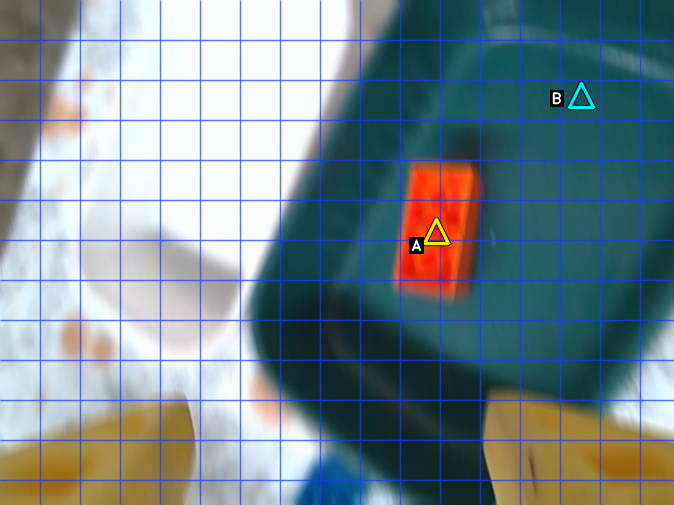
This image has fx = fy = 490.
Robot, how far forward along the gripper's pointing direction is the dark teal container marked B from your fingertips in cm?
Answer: 18.9 centimeters.
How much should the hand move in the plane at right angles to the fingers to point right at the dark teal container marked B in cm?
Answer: Right 12.9 centimeters, up 2.9 centimeters.
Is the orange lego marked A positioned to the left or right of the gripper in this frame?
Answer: Right.
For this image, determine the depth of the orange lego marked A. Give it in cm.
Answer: 25.3 centimeters.
